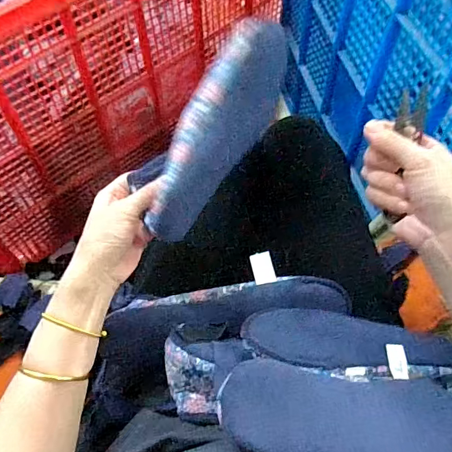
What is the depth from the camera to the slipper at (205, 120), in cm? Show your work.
Edges: (284, 29), (145, 227)
Physical span across the line of sight ~ 23.7 cm
Apparent span = sqrt((284 - 145)**2 + (227 - 29)**2) = 242 px
Focal length ~ 420 px
Depth = focal length * physical span / apparent span = 420 * 23.7 / 242 = 41.1 cm
